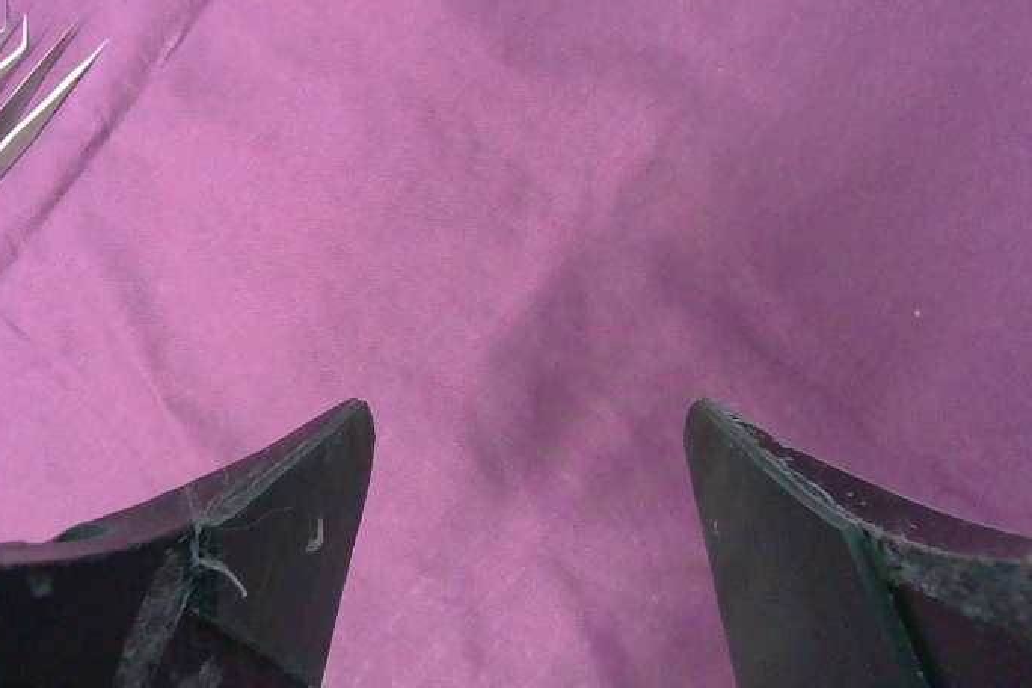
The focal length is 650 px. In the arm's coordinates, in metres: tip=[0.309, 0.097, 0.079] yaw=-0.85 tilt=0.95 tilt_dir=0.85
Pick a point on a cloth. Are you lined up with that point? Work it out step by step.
Cloth: pixel (522, 201)
Spot straight below the gripper: (571, 400)
Offset right in the image ~ -0.016 m
Offset up in the image ~ 0.068 m
Image right, in the arm's axes = (cos(yaw), sin(yaw)) = (cos(-0.85), sin(-0.85)) = (0.660, -0.751)
Image up, in the arm's axes = (-sin(yaw), cos(yaw)) = (0.751, 0.660)
Move = offset right * image right + offset up * image up = -0.016 * (0.660, -0.751) + 0.068 * (0.751, 0.660) = (0.041, 0.057) m
Goal = tip + move = (0.309, 0.097) + (0.041, 0.057) = (0.350, 0.154) m
Distance to move = sqrt(0.041**2 + 0.057**2) = 0.070 m
Lined up (within 0.02 m)? 0.070 >= 0.02, so no
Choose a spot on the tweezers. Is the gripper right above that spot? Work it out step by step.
Tweezers: pixel (6, 136)
Spot straight below the gripper: (571, 400)
Offset right in the image ~ -0.235 m
Offset up in the image ~ 0.110 m
Image right, in the arm's axes = (cos(yaw), sin(yaw)) = (cos(-0.85), sin(-0.85)) = (0.660, -0.751)
Image up, in the arm's axes = (-sin(yaw), cos(yaw)) = (0.751, 0.660)
Move = offset right * image right + offset up * image up = -0.235 * (0.660, -0.751) + 0.110 * (0.751, 0.660) = (-0.072, 0.249) m
Goal = tip + move = (0.309, 0.097) + (-0.072, 0.249) = (0.237, 0.346) m
Distance to move = sqrt((-0.072)**2 + 0.249**2) = 0.259 m
Lined up (within 0.02 m)? 0.259 >= 0.02, so no
